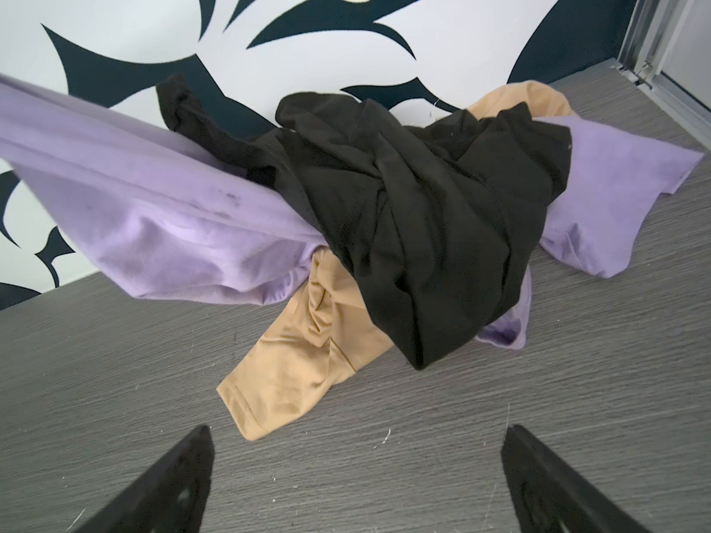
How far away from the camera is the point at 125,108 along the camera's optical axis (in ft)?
1.201

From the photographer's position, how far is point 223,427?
30.0 centimetres

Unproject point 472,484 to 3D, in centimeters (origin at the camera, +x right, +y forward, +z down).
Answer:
(8.3, 20.9, 14.6)

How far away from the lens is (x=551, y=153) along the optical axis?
9.13 inches

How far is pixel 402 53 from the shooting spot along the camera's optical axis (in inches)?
13.70

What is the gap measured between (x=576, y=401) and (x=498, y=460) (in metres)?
0.069

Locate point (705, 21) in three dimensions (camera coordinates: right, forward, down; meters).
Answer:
(0.357, 0.300, -0.234)

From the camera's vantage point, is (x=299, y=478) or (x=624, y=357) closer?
(x=624, y=357)

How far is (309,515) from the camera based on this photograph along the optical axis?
23.7cm

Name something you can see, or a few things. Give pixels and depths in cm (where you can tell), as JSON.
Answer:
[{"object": "lilac cloth", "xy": [147, 220]}, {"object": "black cloth", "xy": [413, 207], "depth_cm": 20.4}, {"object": "tan cloth", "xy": [305, 369], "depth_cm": 28.2}]

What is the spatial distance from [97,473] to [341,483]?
0.288m

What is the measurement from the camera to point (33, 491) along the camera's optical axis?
34.9 cm

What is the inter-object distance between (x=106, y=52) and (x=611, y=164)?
0.512 metres

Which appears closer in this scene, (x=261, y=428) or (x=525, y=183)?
(x=525, y=183)

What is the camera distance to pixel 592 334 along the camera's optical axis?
0.741ft

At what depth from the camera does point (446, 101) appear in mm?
394

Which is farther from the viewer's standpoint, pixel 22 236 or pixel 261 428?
pixel 22 236

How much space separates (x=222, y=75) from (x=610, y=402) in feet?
1.531
